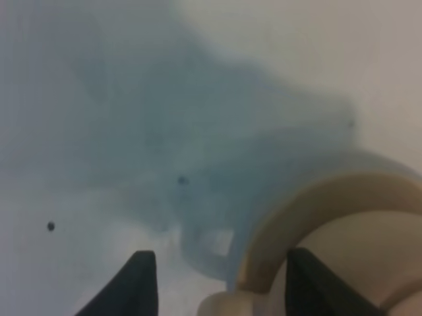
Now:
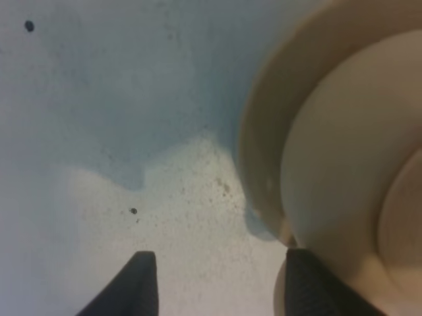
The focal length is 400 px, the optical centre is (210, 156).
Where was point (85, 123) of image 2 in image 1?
[74, 284]
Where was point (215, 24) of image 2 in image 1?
[196, 205]
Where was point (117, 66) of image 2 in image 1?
[110, 235]
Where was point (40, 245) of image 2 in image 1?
out of view
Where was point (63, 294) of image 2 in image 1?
out of view
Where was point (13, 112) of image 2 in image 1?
[10, 272]
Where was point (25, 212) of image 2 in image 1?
out of view
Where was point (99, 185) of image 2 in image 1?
out of view
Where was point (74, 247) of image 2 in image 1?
out of view
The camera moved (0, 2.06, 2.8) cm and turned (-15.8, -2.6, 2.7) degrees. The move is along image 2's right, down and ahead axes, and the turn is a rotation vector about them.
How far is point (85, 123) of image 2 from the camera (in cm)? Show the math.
In image 1: (74, 284)
Lens distortion: small
Without the rotation = (74, 284) rotated by (15.8, 2.6, -2.7) degrees = (103, 174)
Shift in y = 174 - 123 = 51 px
Pixels from centre = 174 - 156 = 18 px
Depth = (focal length * move down - pixels from centre * move ahead) / shift = (400 * 2.06 - 18 * 2.8) / 51 = (824 - 50.4) / 51 = 773.6 / 51 = 15.2 cm
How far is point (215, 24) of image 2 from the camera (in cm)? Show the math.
In image 1: (196, 205)
Lens distortion: small
Without the rotation = (196, 205) rotated by (15.8, 2.6, -2.7) degrees = (214, 94)
Shift in y = 94 - 24 = 70 px
Pixels from centre = 94 - 156 = -62 px
Depth = (focal length * move down - pixels from centre * move ahead) / shift = (400 * 2.06 - (-62) * 2.8) / 70 = (824 - (-173.6)) / 70 = 997.6 / 70 = 14.3 cm
